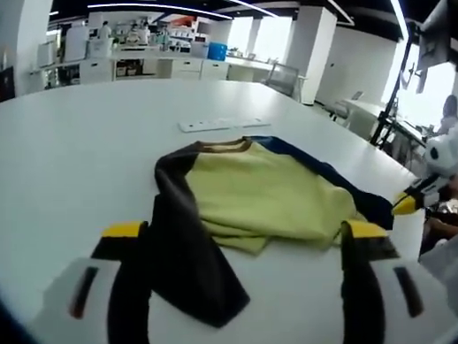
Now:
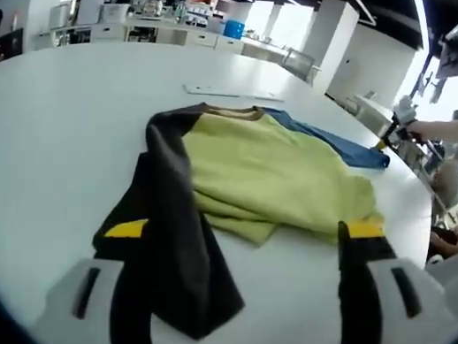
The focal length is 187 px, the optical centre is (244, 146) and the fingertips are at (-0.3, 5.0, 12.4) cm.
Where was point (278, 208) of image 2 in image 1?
[270, 225]
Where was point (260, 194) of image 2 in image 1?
[256, 215]
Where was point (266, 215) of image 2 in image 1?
[262, 231]
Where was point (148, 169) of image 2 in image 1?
[164, 208]
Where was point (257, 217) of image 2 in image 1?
[254, 233]
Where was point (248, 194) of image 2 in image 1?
[246, 217]
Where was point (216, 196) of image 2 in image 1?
[219, 222]
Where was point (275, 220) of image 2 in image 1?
[269, 234]
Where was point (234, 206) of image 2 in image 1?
[235, 228]
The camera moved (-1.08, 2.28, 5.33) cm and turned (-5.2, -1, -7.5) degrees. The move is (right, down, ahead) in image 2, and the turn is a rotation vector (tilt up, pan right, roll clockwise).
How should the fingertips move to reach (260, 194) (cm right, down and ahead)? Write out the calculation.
Same point in image 1: (256, 215)
Lens distortion: small
Corrected for the turn = (256, 215) rotated by (5.2, 1, 7.5) degrees = (251, 198)
Disparity in x = 251 - 260 = -9 px, too small to triangulate
Estimated depth ≈ 20.3 cm
Right of the camera ≈ 1.8 cm
Down from the camera ≈ 5.4 cm
Offset = (right, down, depth) - fingertips = (1.8, 5.4, 20.3) - (-0.3, 5.0, 12.4) = (2.1, 0.4, 7.9) cm
If I closed now, would that point be between the fingertips? no
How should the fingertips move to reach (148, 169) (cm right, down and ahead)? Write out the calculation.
Same point in image 1: (164, 208)
Lens distortion: too large to triangulate
Estimated depth ≈ 17.5 cm
Right of the camera ≈ -9.9 cm
Down from the camera ≈ 2.4 cm
Offset = (right, down, depth) - fingertips = (-9.9, 2.4, 17.5) - (-0.3, 5.0, 12.4) = (-9.6, -2.6, 5.1) cm
If I closed now, would that point be between the fingertips? no
